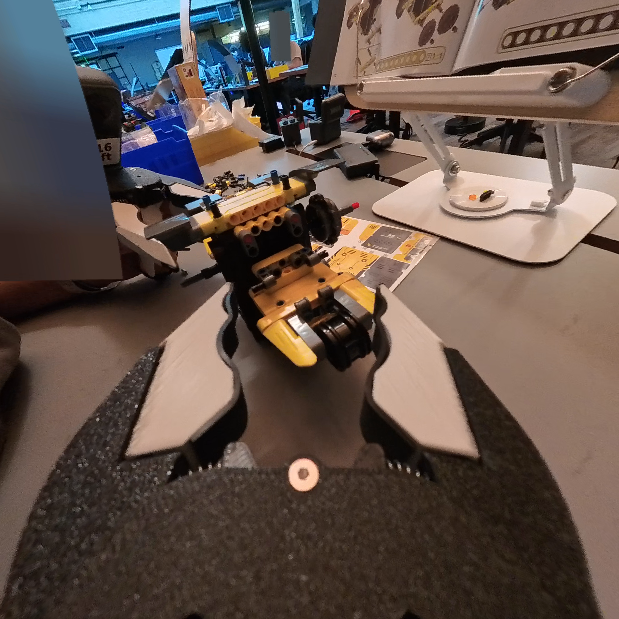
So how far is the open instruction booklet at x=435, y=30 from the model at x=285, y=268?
23.5cm
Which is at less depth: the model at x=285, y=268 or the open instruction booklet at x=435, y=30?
the model
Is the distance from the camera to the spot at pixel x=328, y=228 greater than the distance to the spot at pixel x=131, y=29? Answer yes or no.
no
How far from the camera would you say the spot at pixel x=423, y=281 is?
25.7cm
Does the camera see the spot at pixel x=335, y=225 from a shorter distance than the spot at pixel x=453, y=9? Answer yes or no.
yes
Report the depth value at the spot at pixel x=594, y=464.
13.8cm
